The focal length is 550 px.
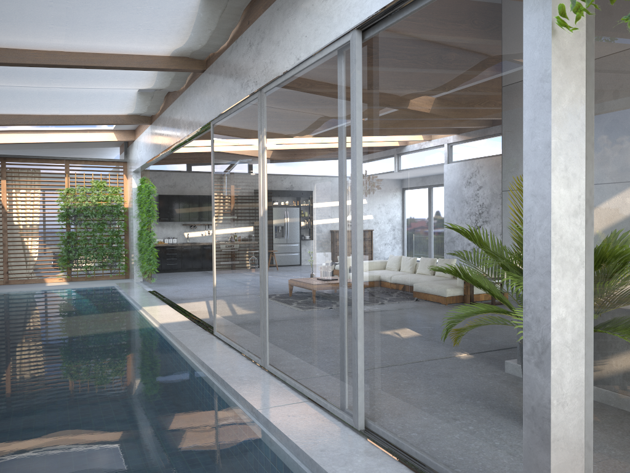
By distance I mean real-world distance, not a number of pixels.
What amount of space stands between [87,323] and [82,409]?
13.8 ft

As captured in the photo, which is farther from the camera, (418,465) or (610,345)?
(418,465)

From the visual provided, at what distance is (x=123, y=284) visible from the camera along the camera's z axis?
13.0m

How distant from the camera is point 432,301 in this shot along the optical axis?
3123 mm

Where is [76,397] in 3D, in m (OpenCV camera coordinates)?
(-2.06, 1.39, 4.72)

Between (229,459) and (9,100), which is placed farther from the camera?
(9,100)

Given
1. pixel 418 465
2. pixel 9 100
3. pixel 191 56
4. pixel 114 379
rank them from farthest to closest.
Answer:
pixel 9 100, pixel 191 56, pixel 114 379, pixel 418 465

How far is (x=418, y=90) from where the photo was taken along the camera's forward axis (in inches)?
126

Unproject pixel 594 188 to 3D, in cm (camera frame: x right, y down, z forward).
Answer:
(122, -21, 239)

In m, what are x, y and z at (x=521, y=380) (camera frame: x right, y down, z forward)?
(0.96, 0.67, 2.54)

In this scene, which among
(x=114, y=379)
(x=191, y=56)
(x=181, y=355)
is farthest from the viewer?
(x=191, y=56)

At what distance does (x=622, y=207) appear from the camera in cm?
254

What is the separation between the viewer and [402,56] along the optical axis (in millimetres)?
3342

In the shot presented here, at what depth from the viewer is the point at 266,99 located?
5.21 metres

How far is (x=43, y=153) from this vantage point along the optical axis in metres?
13.5

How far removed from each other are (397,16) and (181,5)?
291cm

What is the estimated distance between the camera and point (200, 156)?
15.0m

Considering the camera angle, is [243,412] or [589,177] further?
[243,412]

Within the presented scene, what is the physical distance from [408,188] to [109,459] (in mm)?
2547

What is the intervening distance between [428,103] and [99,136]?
37.2 ft

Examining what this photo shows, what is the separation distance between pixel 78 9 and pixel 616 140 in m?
4.84

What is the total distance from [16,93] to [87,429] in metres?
6.60

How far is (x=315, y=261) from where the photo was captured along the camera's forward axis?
431 cm
